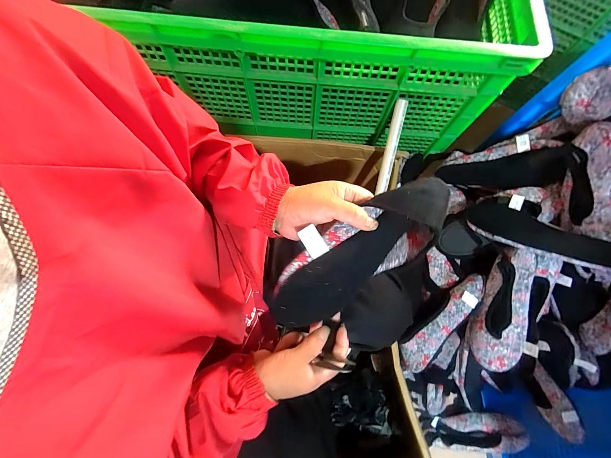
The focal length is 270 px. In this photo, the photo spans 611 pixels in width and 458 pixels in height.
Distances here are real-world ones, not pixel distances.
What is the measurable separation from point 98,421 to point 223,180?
0.814 feet

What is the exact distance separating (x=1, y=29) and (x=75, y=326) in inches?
7.87

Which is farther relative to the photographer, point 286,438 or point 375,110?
point 375,110

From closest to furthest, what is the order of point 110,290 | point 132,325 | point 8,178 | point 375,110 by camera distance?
point 8,178, point 110,290, point 132,325, point 375,110

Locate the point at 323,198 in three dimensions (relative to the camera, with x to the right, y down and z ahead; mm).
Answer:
(20, -34, 302)

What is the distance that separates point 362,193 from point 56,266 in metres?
0.290

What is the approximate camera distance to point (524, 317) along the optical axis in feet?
1.730

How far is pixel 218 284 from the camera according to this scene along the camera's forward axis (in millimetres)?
380

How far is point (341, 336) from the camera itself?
1.165 feet

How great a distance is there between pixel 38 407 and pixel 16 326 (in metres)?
0.069

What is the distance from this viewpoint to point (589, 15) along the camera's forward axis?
0.746 meters

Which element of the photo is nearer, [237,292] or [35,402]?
[35,402]

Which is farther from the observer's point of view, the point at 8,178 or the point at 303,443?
the point at 303,443

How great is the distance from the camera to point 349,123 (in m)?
0.647

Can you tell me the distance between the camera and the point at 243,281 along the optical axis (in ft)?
1.356

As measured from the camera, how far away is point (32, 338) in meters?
0.190

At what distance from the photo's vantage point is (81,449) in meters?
0.205

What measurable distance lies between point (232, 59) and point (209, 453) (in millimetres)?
597

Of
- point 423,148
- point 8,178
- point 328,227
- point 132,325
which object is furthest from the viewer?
point 423,148

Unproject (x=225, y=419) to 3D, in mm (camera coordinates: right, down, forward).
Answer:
(-87, 207, 295)

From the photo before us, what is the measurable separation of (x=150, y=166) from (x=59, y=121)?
66mm

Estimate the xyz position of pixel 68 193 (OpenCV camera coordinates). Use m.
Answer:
(-0.169, -0.026, 0.194)

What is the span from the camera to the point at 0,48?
16.0 centimetres
